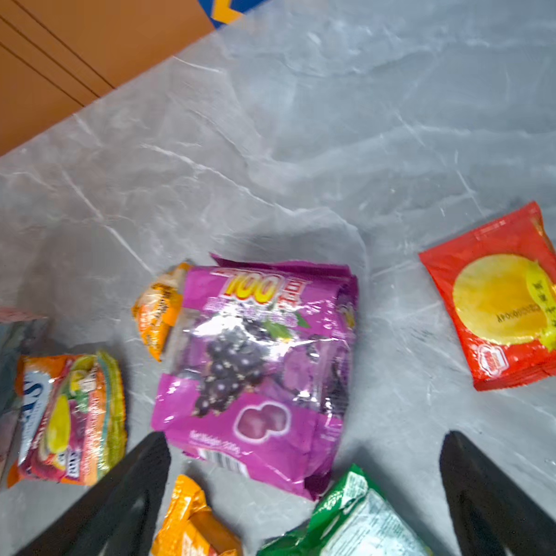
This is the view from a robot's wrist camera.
Prompt: Which horizontal direction in the image must a gripper holding the magenta pouch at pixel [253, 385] go to deliver it to the red packet at pixel [528, 338], left or right?
Response: Right

Prompt: Suppose a toss meant for the magenta pouch hit the red packet at pixel [528, 338] instead. Did it go wide to the right or left of the target, as seen by the camera?
Response: Right

Prompt: If you swept your eyes up from the bottom edge of the picture, which of the magenta pouch or the small orange packet at pixel [191, 533] would you come to first?
Response: The small orange packet

Prompt: Measuring horizontal pixel position from the image's left edge, is the green packet at pixel [355, 524] nearer to that edge than the small orange packet at pixel [191, 533]?
Response: No

Prompt: Suppose the green packet at pixel [355, 524] gets carried past the small orange packet at pixel [191, 533] to its far side. Would it go right or left across the image?
Response: Left

